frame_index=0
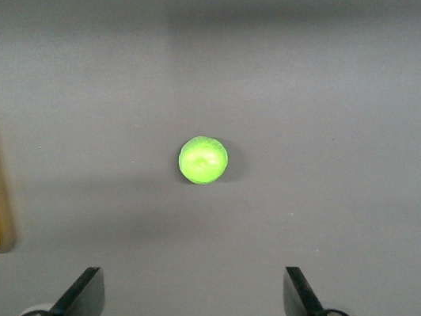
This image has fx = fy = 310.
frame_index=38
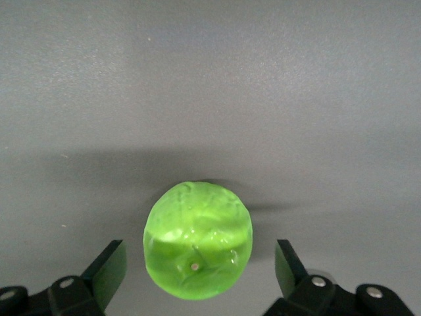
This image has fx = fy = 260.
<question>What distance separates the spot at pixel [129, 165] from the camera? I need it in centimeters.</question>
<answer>Roughly 20.3 cm.</answer>
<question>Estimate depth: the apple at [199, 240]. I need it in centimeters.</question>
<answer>Maybe 14.1 cm.</answer>
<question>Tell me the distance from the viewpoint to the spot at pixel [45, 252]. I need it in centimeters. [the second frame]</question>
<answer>Depth: 21.9 cm.</answer>
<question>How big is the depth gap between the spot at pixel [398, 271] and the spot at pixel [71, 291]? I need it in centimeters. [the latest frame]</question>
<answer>12.2 cm farther.</answer>
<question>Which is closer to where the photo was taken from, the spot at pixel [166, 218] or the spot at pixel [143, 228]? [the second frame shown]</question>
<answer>The spot at pixel [166, 218] is closest.</answer>
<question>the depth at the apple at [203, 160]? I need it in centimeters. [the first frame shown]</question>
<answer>Looks like 44.8 cm.</answer>
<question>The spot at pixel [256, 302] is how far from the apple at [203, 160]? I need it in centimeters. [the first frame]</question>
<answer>I'd say 31.3 cm.</answer>
